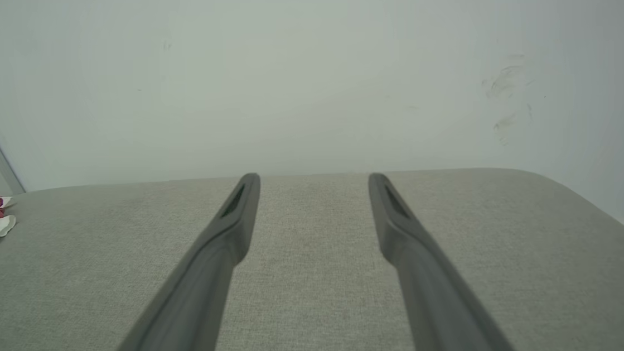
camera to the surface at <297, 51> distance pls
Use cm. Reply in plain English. The range from the camera to the surface at <297, 51> is 58.3cm.
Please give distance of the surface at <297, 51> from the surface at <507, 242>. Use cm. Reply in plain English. The straight-line distance between the surface at <297, 51> and the surface at <507, 242> is 51.2cm.
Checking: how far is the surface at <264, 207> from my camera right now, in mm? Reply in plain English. The depth of the surface at <264, 207> is 396mm.
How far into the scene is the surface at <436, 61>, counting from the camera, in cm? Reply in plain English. In this image, the depth of the surface at <436, 61> is roughly 56.5cm.
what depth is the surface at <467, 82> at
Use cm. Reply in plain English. The camera is separated from the surface at <467, 82> by 57.8cm.
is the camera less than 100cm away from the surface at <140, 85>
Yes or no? yes
